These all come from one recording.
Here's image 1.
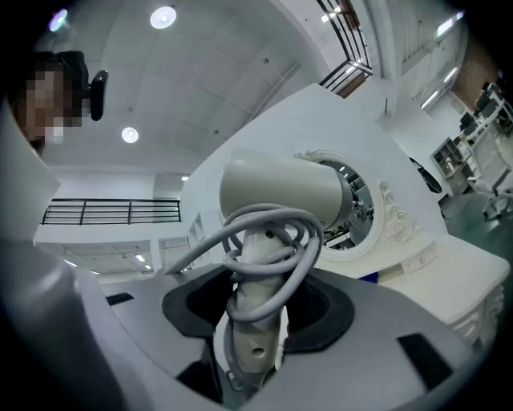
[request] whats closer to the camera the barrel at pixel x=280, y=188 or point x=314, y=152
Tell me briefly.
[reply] The barrel at pixel x=280, y=188 is closer.
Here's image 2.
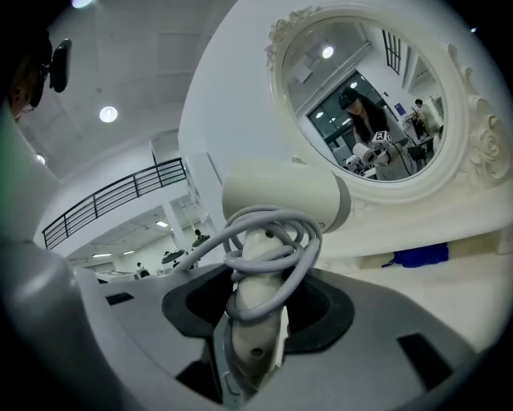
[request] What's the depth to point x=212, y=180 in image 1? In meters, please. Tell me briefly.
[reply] Around 1.78m.
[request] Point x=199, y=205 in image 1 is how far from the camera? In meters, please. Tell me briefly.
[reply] It's roughly 2.13m from the lens.
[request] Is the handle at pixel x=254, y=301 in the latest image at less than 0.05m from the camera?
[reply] Nope
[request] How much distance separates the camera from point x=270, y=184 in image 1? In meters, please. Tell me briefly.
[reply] Maybe 0.10m.
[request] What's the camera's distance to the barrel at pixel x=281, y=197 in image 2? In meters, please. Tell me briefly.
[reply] It's about 0.10m away.
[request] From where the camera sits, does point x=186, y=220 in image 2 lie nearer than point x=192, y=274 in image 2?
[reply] Nope
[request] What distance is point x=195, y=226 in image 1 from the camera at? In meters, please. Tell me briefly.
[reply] 1.58m or so.
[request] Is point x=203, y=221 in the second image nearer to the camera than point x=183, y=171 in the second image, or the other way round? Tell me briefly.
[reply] Point x=203, y=221 in the second image, I think.
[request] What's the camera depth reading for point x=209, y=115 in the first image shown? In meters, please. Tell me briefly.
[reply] About 3.84m from the camera.
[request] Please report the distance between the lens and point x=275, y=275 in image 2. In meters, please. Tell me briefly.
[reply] Looks like 0.08m.
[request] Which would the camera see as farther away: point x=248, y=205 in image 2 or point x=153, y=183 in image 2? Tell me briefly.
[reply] It's point x=153, y=183 in image 2.
